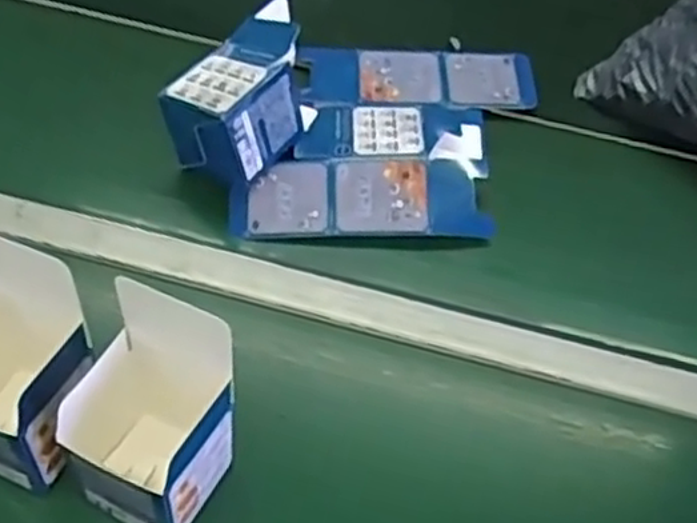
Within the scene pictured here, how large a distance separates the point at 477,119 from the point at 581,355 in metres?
0.259

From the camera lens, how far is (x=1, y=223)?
760 mm

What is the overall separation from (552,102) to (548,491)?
0.542 metres

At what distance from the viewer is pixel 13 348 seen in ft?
2.033

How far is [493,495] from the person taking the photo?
0.689 metres

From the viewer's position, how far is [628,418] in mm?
692

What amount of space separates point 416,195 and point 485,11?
38.3cm

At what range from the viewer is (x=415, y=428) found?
697mm

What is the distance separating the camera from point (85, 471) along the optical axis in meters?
0.579

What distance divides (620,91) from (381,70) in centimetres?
23.3

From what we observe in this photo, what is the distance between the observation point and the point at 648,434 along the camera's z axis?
687mm

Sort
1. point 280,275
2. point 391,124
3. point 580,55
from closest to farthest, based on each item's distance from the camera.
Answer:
point 280,275 < point 391,124 < point 580,55

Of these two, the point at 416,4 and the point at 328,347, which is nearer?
the point at 328,347

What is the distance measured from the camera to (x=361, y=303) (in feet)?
2.395

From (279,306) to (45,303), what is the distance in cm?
19.3

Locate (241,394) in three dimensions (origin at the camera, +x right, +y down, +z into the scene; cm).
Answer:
(-8.5, 10.6, 68.5)

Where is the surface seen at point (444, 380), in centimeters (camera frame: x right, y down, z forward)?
(7.8, 9.8, 70.5)

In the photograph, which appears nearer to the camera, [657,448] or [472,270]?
[657,448]

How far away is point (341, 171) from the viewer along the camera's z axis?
0.791 metres

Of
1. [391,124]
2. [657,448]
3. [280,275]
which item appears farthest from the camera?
[391,124]

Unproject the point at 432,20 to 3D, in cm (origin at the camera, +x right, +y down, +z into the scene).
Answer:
(10.0, -28.7, 106.2)

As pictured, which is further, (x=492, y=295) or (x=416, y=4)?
(x=416, y=4)

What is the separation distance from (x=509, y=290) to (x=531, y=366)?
8.7 cm
